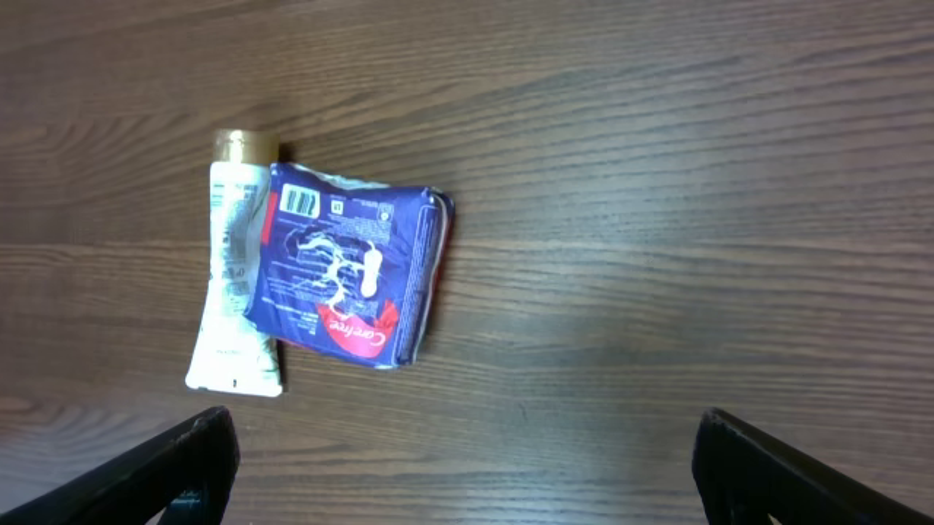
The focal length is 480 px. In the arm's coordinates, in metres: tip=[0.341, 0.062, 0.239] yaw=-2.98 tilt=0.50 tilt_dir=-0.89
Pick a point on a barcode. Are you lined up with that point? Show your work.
Barcode: pixel (299, 203)
Where the gripper would land: (558, 311)
Gap right in the image ≈ -0.174 m
Gap up in the image ≈ 0.075 m
Image right, in the arm's axes = (cos(yaw), sin(yaw)) = (cos(-2.98), sin(-2.98)) = (-0.987, -0.161)
Image up, in the arm's axes = (-sin(yaw), cos(yaw)) = (0.161, -0.987)
Move = gap right × image right + gap up × image up = -0.174 × (-0.987, -0.161) + 0.075 × (0.161, -0.987) = (0.184, -0.046) m
Target = tip + move = (0.341, 0.062) + (0.184, -0.046) = (0.525, 0.016) m
Distance to move = √(0.184² + (-0.046)²) = 0.190 m
Lined up (within 0.02 m)? 0.190 ≥ 0.02, so no
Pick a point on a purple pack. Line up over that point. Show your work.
Purple pack: pixel (355, 232)
Where the gripper would land: (558, 311)
Gap right in the image ≈ -0.130 m
Gap up in the image ≈ 0.054 m
Image right, in the arm's axes = (cos(yaw), sin(yaw)) = (cos(-2.98), sin(-2.98)) = (-0.987, -0.161)
Image up, in the arm's axes = (-sin(yaw), cos(yaw)) = (0.161, -0.987)
Move = gap right × image right + gap up × image up = -0.130 × (-0.987, -0.161) + 0.054 × (0.161, -0.987) = (0.137, -0.032) m
Target = tip + move = (0.341, 0.062) + (0.137, -0.032) = (0.478, 0.030) m
Distance to move = √(0.137² + (-0.032)²) = 0.141 m
Lined up to begin with (within 0.02 m)? 0.141 ≥ 0.02, so no
